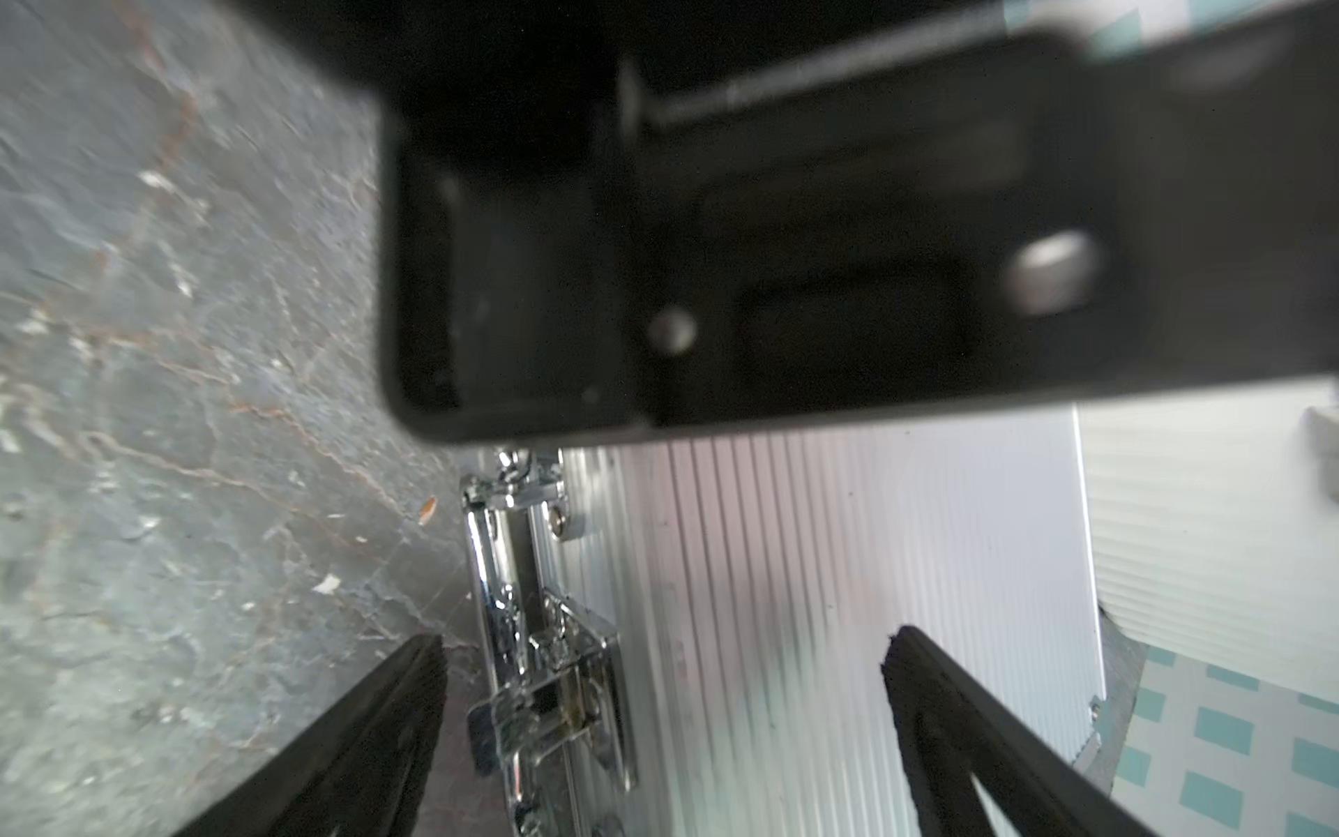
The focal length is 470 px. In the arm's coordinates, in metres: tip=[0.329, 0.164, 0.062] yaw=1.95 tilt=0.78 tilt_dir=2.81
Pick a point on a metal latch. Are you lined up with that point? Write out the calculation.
Metal latch: at (551, 646)
Spot straight below the gripper: (662, 673)
Gap right in the picture ≈ -0.018 m
Gap up in the picture ≈ 0.003 m
Picture right, in the arm's axes = (cos(yaw), sin(yaw)) = (cos(1.95), sin(1.95)) = (-0.370, 0.929)
Picture up, in the arm's axes = (-sin(yaw), cos(yaw)) = (-0.929, -0.370)
Move = gap right × picture right + gap up × picture up = -0.018 × (-0.370, 0.929) + 0.003 × (-0.929, -0.370) = (0.004, -0.018) m
New position = tip + move = (0.329, 0.164) + (0.004, -0.018) = (0.333, 0.146) m
Length of the move = √(0.004² + (-0.018)²) = 0.018 m
Lined up (within 0.02 m)? 0.018 < 0.02, so yes
